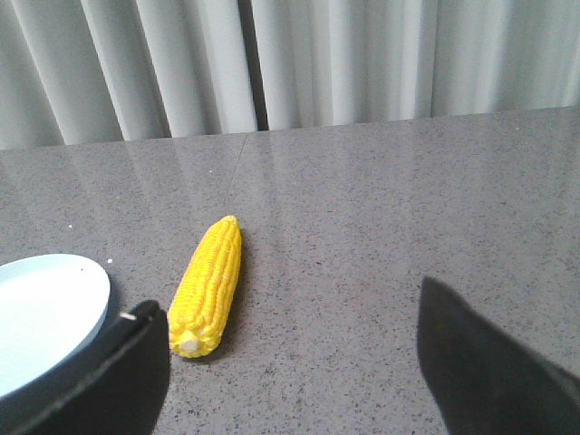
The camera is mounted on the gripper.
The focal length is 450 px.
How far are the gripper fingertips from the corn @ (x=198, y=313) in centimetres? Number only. 25.0
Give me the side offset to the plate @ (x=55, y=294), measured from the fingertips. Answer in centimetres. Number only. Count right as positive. -23.6
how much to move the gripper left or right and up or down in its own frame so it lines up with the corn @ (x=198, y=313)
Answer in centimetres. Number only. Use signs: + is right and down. (-7.4, 13.0)
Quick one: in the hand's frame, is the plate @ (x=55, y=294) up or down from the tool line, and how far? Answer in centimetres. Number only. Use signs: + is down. 16.8
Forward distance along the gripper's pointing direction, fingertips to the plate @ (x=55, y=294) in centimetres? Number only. 29.1
